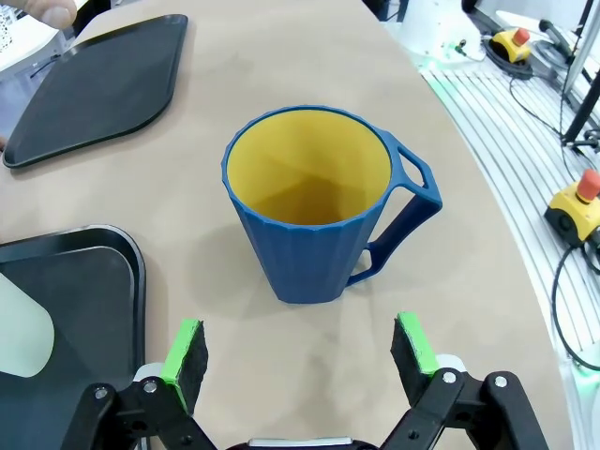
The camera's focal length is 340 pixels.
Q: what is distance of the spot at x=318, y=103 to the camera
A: around 35.4 cm
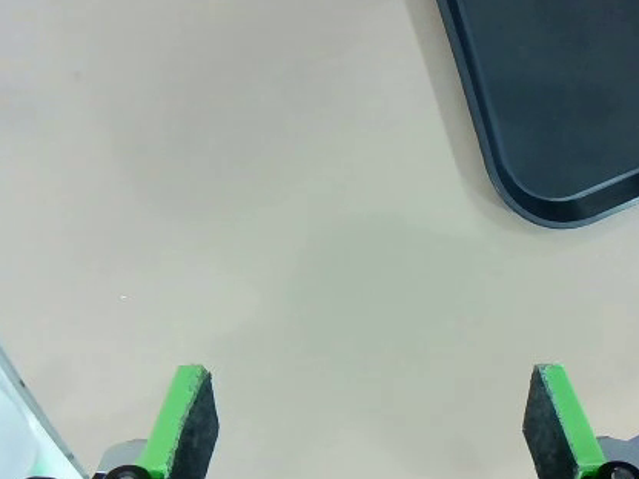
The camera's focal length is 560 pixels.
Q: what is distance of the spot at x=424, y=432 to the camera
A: around 36.8 cm
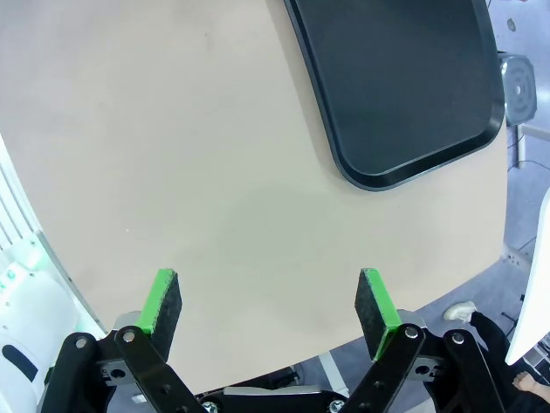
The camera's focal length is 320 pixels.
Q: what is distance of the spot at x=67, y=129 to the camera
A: around 25.1 cm
